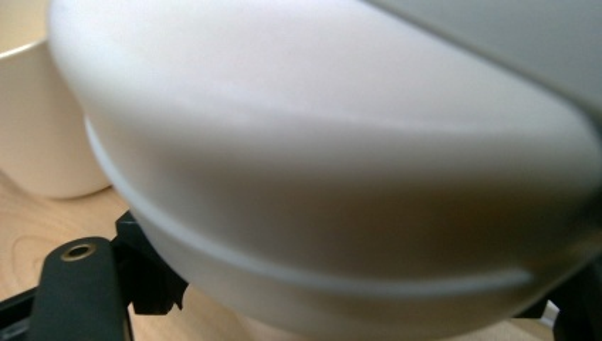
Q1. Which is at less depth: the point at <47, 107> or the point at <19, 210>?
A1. the point at <47, 107>

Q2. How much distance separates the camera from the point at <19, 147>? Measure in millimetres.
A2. 152 millimetres

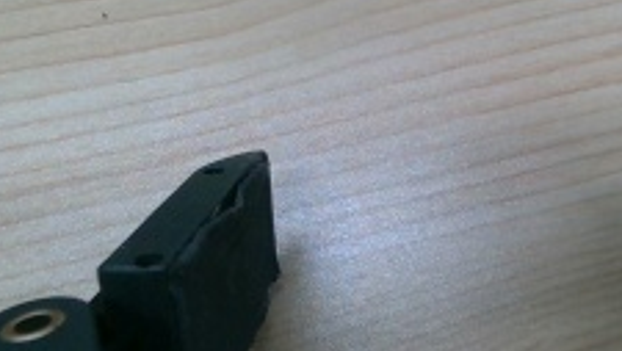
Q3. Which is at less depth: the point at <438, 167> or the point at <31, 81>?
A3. the point at <438, 167>

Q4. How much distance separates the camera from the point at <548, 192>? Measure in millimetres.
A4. 107 millimetres

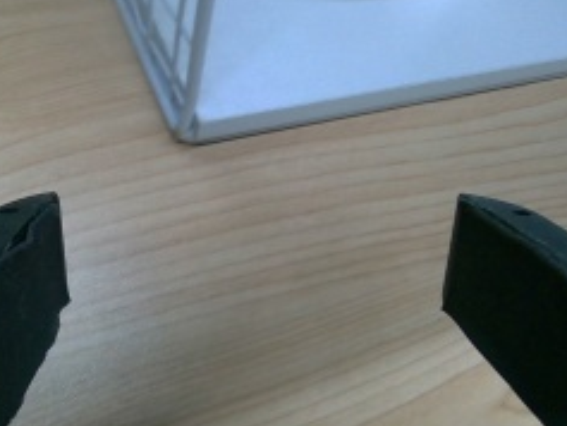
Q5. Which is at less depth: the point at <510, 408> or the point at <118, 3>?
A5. the point at <510, 408>

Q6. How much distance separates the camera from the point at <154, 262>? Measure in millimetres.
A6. 154 millimetres

